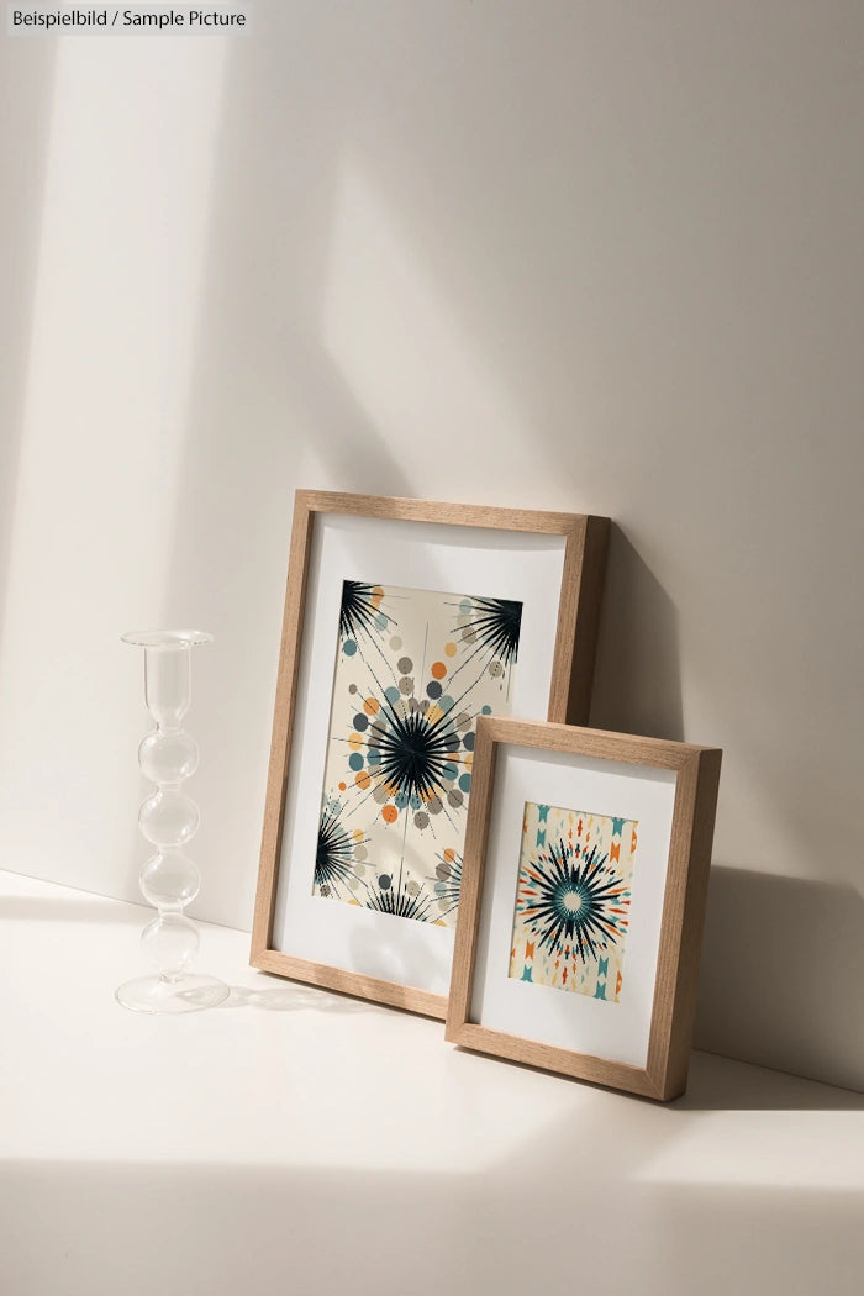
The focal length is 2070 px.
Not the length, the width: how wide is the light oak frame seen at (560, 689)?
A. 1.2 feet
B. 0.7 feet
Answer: B
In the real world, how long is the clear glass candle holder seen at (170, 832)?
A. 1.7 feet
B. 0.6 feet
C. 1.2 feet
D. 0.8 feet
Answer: D
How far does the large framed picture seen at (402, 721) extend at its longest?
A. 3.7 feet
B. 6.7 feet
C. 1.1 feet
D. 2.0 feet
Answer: C
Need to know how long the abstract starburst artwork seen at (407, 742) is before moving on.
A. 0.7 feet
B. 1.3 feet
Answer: A
